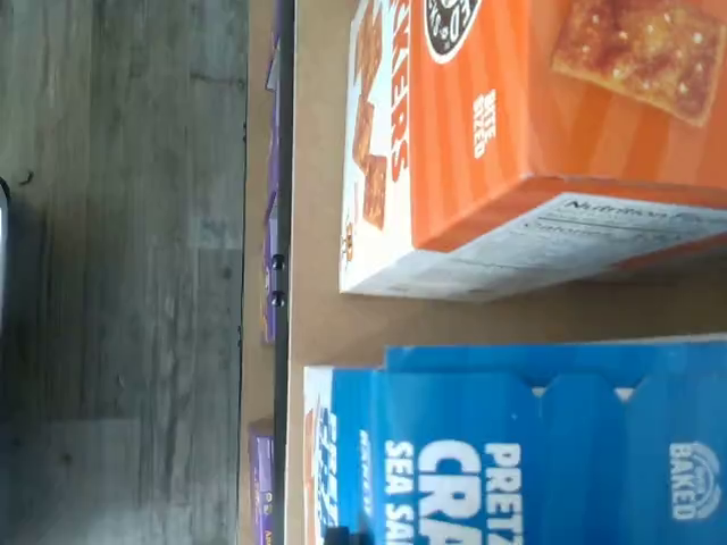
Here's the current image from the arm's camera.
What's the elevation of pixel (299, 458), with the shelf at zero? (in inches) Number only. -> 0.0
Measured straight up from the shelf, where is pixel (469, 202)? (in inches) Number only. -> 7.1
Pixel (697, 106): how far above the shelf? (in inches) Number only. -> 8.3
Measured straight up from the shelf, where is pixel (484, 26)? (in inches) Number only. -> 7.5
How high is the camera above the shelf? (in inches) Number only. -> 12.9
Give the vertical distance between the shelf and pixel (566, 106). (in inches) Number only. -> 8.3
